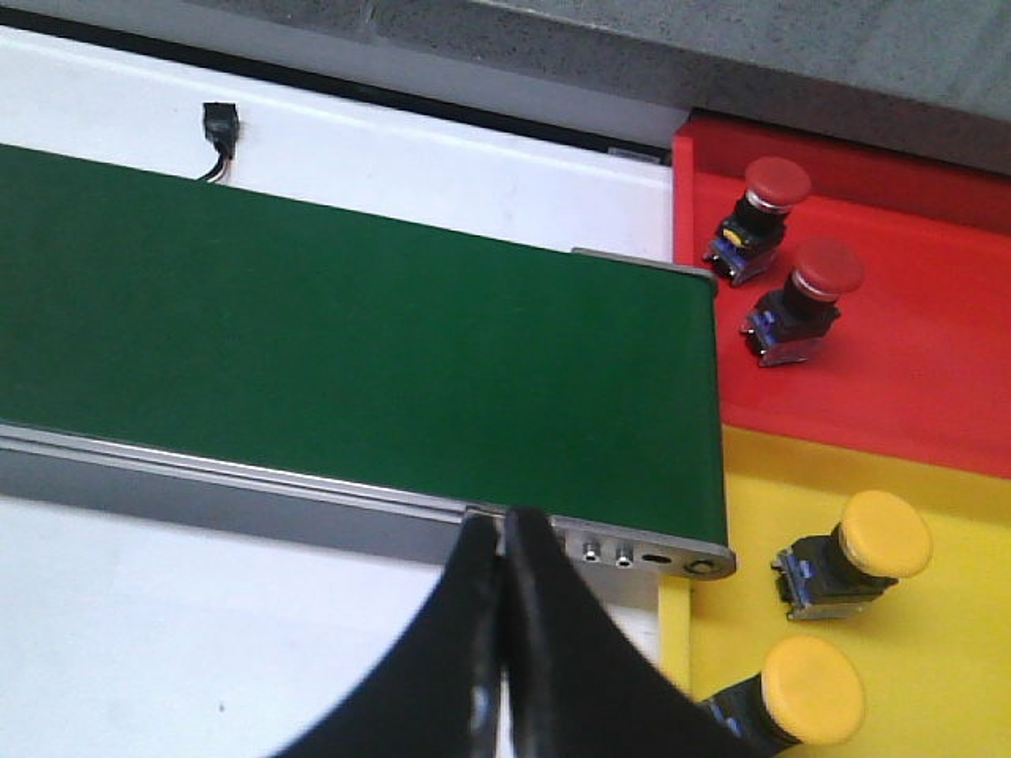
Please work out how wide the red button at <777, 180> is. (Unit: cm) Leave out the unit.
3.6
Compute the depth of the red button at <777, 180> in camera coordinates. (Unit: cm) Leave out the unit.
44.5
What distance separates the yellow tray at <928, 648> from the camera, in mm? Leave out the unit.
373
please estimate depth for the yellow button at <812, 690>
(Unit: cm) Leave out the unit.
28.1
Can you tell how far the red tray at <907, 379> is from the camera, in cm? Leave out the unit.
46.8
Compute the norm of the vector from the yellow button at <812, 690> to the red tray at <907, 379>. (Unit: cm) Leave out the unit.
25.3
